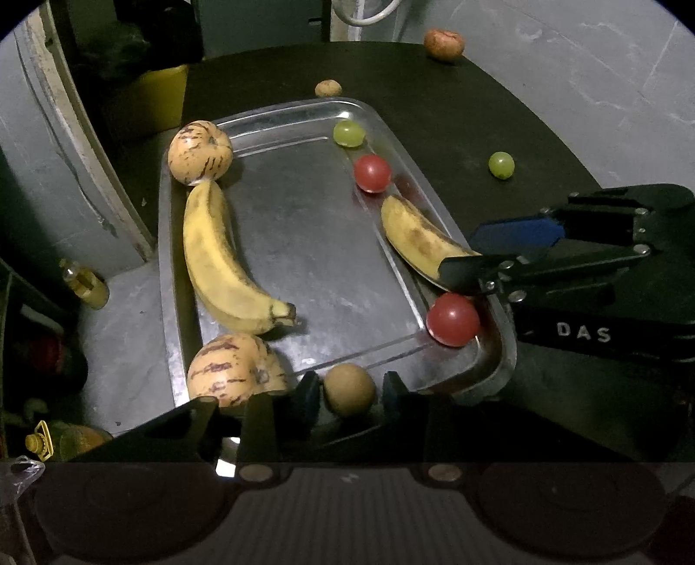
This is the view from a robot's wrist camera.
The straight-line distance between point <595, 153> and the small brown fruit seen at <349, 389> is 43.1 cm.
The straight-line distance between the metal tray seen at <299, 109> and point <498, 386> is 29.6 cm.
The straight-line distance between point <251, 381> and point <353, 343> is 7.7 cm.
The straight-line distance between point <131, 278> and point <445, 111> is 116.7 cm.
